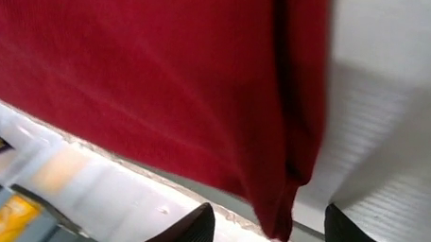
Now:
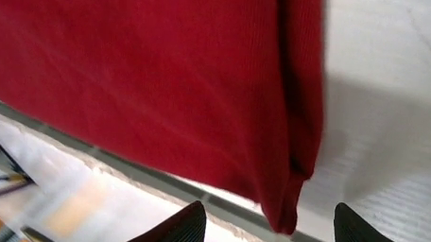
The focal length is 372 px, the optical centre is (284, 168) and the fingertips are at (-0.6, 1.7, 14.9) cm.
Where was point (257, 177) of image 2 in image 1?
[249, 185]
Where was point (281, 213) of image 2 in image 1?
[275, 221]
